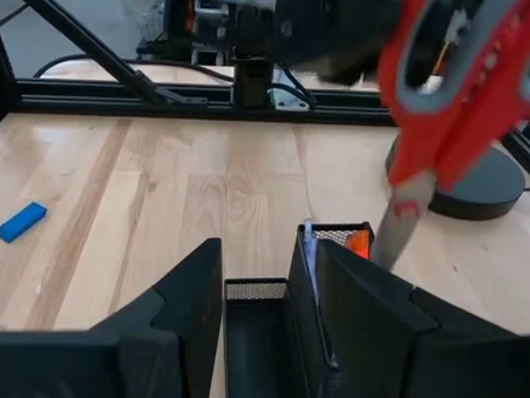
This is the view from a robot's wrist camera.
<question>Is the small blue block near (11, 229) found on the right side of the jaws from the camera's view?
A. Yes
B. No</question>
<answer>B. No</answer>
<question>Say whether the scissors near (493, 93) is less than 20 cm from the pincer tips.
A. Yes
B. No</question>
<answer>A. Yes</answer>
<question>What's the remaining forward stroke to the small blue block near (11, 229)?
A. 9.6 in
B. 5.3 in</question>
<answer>A. 9.6 in</answer>
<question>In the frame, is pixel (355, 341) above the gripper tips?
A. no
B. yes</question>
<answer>A. no</answer>
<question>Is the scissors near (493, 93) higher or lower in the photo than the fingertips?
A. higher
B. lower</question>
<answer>A. higher</answer>
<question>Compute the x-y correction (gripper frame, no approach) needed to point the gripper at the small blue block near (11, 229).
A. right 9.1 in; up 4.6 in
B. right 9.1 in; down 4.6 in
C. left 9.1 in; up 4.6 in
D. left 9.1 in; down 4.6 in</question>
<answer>D. left 9.1 in; down 4.6 in</answer>
